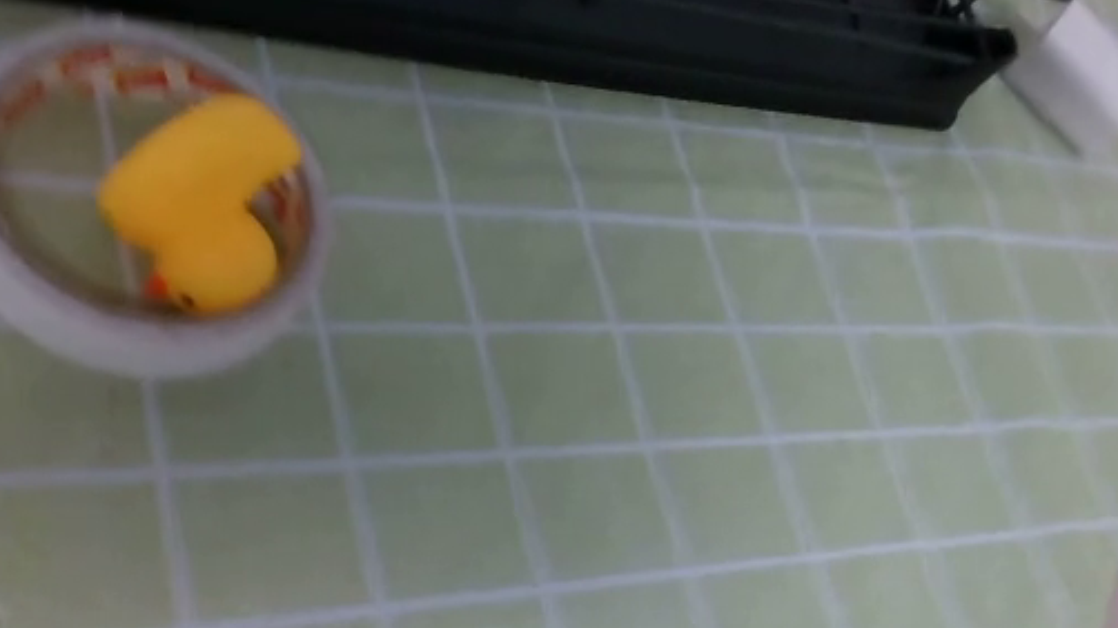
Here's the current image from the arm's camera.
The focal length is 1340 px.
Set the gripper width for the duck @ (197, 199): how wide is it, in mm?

I'd put it at 47 mm.

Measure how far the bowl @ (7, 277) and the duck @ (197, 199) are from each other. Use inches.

Somewhere around 1.8 in.

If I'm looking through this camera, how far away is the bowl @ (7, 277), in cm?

The bowl @ (7, 277) sits about 31.6 cm away.

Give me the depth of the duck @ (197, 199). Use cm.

The camera is 32.9 cm from the duck @ (197, 199).

